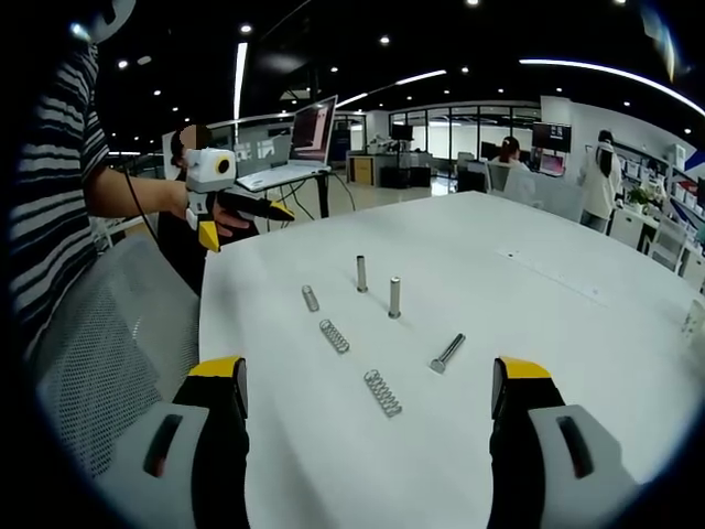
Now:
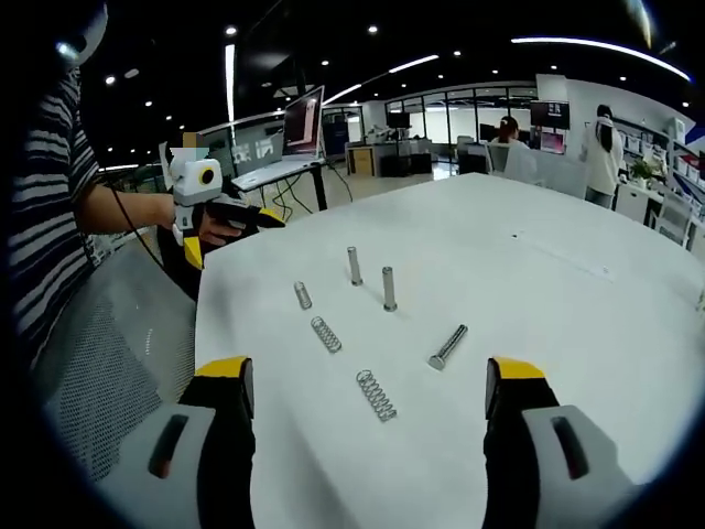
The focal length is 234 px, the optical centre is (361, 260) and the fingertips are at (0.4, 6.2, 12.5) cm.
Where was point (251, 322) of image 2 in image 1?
[259, 321]
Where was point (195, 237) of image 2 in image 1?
[211, 222]
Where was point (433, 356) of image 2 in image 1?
[434, 360]
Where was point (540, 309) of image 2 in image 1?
[532, 324]
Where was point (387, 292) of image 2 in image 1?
[392, 300]
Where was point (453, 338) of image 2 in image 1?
[452, 345]
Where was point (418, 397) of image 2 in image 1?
[421, 397]
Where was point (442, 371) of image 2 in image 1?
[442, 375]
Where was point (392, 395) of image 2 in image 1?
[397, 393]
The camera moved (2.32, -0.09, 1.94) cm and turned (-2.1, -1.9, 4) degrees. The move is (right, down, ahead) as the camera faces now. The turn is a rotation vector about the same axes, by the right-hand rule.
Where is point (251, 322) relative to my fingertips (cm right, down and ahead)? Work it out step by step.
Same point in image 1: (259, 321)
Lens distortion: too large to triangulate
Estimated depth ≈ 29.3 cm
Right of the camera ≈ -15.3 cm
Down from the camera ≈ 8.6 cm
Offset = (right, down, depth) - fingertips = (-15.3, 8.6, 29.3) - (0.4, 6.2, 12.5) = (-15.7, 2.4, 16.8) cm
Is that point where the fingertips would close? no
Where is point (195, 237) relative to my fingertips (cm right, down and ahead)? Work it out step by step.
Same point in image 1: (211, 222)
Lens distortion: too large to triangulate
Estimated depth ≈ 24.2 cm
Right of the camera ≈ -21.1 cm
Down from the camera ≈ -2.9 cm
Offset = (right, down, depth) - fingertips = (-21.1, -2.9, 24.2) - (0.4, 6.2, 12.5) = (-21.5, -9.1, 11.7) cm
Is that point where the fingertips would close? no
